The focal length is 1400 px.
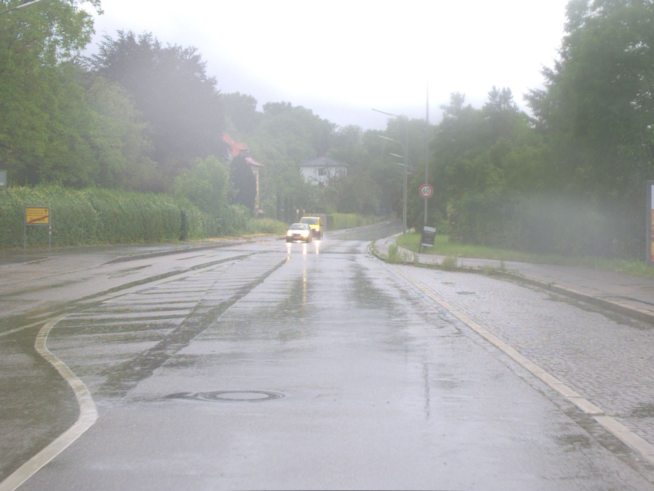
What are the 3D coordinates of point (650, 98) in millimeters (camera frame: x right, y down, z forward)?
(10168, -4578, 43938)

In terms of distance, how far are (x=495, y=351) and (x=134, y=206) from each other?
5255cm

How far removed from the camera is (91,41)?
66.0 m

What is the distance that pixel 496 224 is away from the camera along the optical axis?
67.2 m

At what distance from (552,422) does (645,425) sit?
2.36 ft

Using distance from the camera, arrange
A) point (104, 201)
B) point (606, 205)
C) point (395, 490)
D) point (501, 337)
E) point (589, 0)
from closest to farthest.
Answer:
point (395, 490) → point (501, 337) → point (589, 0) → point (606, 205) → point (104, 201)

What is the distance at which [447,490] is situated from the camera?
8048mm

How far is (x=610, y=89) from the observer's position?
44.0 meters

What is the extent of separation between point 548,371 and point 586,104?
31983mm

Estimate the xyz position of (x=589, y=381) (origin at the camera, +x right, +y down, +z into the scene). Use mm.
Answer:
(2607, 1335, 13899)

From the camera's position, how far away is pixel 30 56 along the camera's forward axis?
2501 inches

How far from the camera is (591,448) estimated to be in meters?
9.67

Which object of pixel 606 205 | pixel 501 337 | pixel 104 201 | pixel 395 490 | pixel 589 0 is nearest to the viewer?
pixel 395 490

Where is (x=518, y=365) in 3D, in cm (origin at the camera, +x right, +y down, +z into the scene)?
(206, 129, 1511)

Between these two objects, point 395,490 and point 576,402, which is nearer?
point 395,490

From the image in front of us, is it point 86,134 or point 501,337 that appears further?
point 86,134

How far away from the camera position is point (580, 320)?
22797 mm

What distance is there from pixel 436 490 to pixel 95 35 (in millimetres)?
60675

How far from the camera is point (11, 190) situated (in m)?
52.7

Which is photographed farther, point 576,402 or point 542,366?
point 542,366

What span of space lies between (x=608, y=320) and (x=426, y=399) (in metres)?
39.7

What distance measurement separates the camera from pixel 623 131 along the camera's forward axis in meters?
43.7

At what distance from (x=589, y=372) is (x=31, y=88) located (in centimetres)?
5844
